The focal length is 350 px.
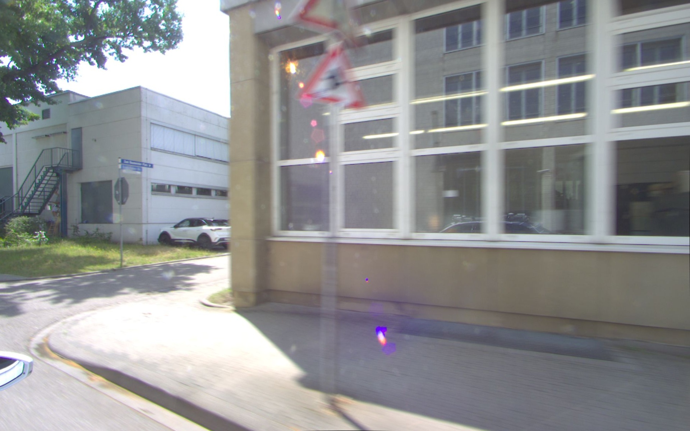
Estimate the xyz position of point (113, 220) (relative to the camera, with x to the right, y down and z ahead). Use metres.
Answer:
(-12.79, -0.08, 19.43)

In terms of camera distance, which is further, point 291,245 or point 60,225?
point 60,225

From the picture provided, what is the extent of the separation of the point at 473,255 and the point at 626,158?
618 cm

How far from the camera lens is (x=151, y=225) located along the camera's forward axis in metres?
18.5

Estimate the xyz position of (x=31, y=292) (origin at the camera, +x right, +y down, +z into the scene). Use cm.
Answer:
(-638, 139, 718)

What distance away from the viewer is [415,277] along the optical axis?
4932 millimetres

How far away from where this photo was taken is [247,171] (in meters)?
5.73

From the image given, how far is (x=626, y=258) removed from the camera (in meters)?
3.94

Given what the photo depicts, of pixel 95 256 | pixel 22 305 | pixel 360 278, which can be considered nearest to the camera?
pixel 360 278

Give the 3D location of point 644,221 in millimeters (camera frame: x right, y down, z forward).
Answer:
(6703, -24, 7903)

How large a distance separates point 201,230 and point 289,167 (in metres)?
11.8

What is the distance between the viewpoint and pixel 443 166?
9768mm

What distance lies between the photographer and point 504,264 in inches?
176

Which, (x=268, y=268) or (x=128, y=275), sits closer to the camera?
(x=268, y=268)

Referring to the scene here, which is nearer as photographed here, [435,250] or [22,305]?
[435,250]

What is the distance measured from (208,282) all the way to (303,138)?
424 centimetres

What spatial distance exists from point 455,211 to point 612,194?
5.53m

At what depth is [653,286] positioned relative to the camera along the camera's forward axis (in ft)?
12.6

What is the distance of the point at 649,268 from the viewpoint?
3.86 metres

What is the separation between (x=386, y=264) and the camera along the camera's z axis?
200 inches

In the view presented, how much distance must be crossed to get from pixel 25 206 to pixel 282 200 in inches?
897

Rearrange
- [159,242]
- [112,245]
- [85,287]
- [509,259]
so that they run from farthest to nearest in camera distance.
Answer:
[159,242] → [112,245] → [85,287] → [509,259]

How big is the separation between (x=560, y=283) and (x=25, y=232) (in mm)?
20925
